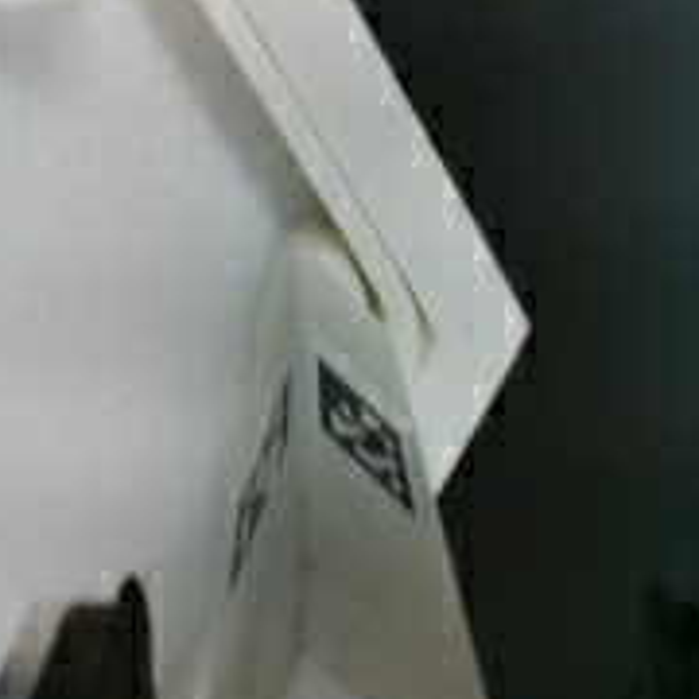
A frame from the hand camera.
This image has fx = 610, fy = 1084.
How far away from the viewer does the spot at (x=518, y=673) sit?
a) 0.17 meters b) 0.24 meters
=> b
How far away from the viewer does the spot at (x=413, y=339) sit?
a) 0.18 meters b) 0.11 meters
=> a
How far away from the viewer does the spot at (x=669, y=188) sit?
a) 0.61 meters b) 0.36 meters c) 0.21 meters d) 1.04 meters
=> c
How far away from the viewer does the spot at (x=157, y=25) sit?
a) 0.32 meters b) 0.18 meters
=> b
